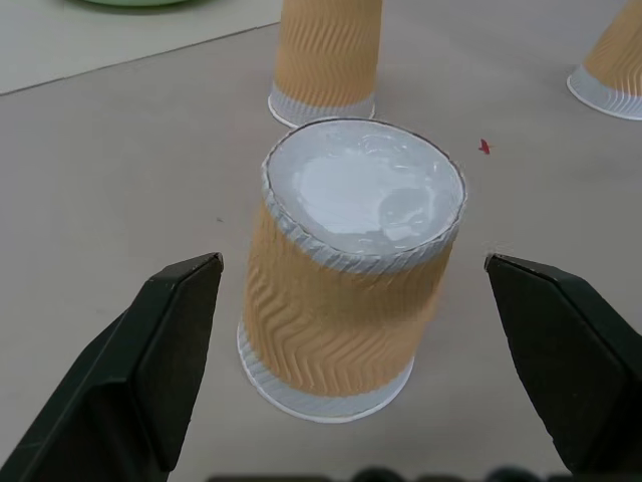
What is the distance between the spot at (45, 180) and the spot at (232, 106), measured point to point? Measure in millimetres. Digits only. 118
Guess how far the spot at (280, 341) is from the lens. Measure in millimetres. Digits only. 120
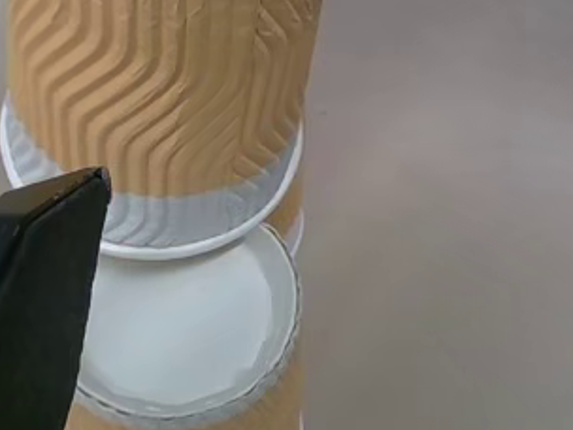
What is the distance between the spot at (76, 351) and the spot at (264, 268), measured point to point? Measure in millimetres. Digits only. 68
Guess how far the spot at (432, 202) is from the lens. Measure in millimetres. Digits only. 279
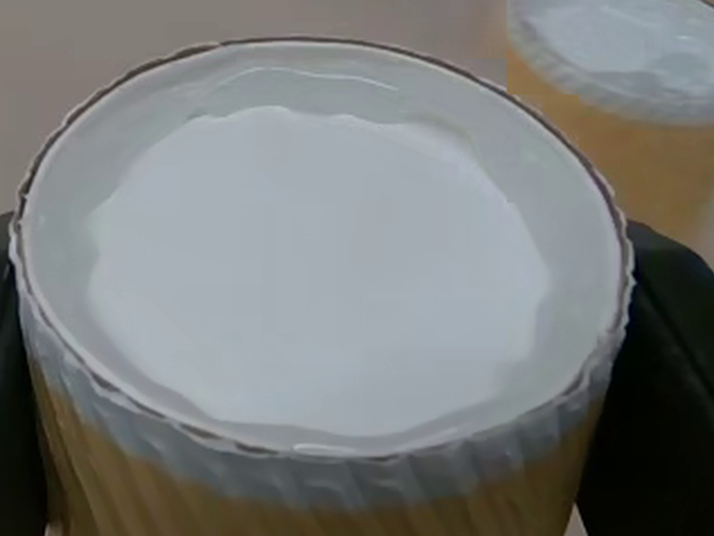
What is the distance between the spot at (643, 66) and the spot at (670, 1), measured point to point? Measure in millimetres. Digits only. 28
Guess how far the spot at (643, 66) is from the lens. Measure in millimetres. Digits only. 180
